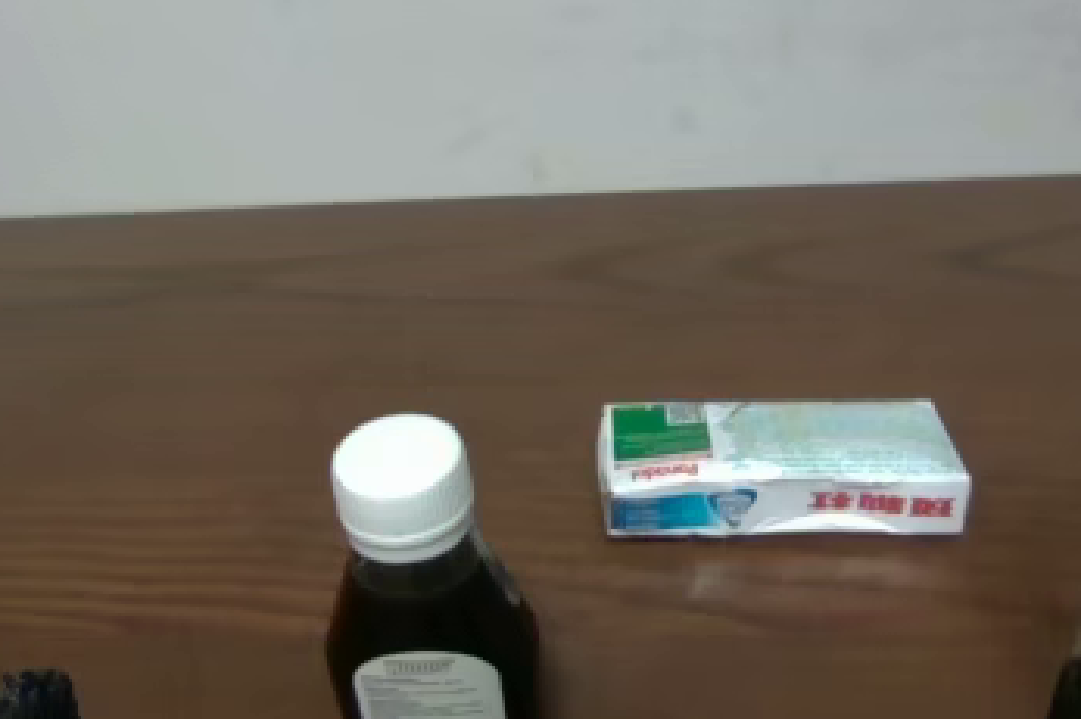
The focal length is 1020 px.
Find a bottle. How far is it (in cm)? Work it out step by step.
Pixel: (431, 639)
Opposite edges: (332, 621), (528, 609)
Apparent span = sqrt((528 - 332)^2 + (621 - 609)^2) = 196 px
Actual span: about 4.7 cm
Distance from the camera = focal length * actual span / apparent span = 1020 * 4.7 / 196 = 24.5 cm
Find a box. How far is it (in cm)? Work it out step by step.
Pixel: (724, 468)
Opposite edges: (599, 468), (964, 468)
Apparent span = 964 - 599 = 365 px
Actual span: about 11.9 cm
Distance from the camera = focal length * actual span / apparent span = 1020 * 11.9 / 365 = 33.3 cm
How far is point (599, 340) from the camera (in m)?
0.47
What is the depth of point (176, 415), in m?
0.44
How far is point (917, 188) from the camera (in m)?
0.58
